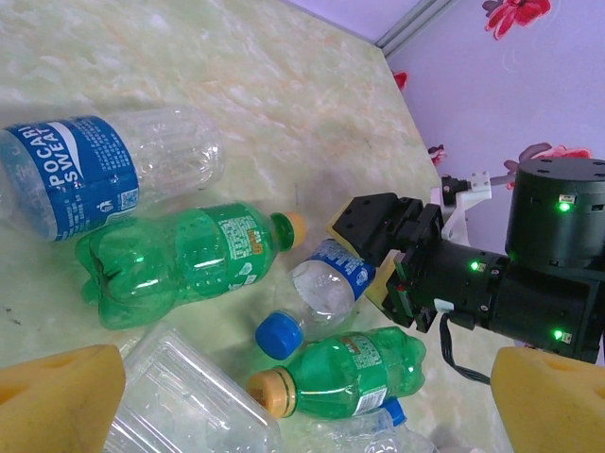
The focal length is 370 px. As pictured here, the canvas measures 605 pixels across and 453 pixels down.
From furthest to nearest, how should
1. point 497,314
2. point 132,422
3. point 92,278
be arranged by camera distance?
1. point 497,314
2. point 92,278
3. point 132,422

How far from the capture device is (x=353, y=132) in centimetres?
50.9

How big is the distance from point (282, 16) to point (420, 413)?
51.9 centimetres

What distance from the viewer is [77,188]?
18.5 centimetres

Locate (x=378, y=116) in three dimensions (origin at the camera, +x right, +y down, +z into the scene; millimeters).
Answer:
(119, -171, 579)

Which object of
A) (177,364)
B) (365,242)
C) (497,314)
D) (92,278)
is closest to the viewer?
(177,364)

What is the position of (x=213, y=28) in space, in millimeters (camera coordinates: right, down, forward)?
(-97, -214, 398)

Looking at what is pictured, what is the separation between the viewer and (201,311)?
0.264 metres

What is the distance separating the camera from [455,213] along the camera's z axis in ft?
1.066

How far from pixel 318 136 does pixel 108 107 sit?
0.238 metres

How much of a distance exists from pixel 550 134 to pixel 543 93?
0.067 metres

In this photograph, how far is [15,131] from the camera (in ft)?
0.579

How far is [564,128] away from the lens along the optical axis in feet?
1.875

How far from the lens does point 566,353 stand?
0.748 ft

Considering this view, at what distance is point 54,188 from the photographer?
0.178m

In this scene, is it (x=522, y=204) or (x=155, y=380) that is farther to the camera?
(x=522, y=204)

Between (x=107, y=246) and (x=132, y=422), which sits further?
(x=107, y=246)

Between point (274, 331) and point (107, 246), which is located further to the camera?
point (274, 331)

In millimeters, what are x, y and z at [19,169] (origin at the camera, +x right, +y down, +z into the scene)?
(-136, -27, 177)

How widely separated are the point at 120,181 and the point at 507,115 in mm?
637

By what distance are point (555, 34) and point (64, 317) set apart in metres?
0.729

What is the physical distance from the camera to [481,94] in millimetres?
651

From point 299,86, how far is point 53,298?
362 millimetres
